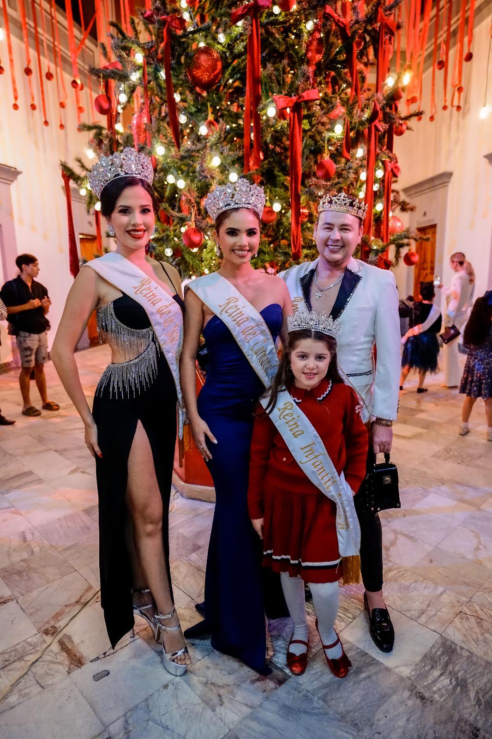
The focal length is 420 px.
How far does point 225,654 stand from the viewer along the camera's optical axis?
147 centimetres

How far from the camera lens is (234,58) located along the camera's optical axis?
255cm

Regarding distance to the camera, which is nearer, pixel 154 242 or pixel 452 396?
pixel 154 242

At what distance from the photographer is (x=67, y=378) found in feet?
4.02

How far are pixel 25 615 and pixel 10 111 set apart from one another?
269 inches

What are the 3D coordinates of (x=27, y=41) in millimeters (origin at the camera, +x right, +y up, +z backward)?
(-2003, 2999, -3822)

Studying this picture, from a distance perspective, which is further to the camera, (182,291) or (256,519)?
(182,291)

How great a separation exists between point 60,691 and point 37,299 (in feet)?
11.7

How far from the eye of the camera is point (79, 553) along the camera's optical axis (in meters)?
2.06

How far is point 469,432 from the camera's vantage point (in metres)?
3.54

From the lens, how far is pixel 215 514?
1.42m

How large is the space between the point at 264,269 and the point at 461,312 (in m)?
3.27

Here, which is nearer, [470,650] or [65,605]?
[470,650]

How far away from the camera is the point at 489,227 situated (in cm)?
589

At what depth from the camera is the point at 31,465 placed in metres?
3.10

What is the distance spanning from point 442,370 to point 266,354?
5113 mm

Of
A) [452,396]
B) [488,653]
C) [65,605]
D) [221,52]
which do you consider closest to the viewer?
[488,653]

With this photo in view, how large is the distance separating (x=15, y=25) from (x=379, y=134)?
635 centimetres

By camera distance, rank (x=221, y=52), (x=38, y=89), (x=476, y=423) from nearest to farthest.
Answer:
1. (x=221, y=52)
2. (x=476, y=423)
3. (x=38, y=89)

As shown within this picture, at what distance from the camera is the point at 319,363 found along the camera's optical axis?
1187mm

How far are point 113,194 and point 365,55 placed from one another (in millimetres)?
2353

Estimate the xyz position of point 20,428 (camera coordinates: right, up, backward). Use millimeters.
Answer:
(-2071, -540, -3832)

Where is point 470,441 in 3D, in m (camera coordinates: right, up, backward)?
(1.80, -0.58, -3.36)
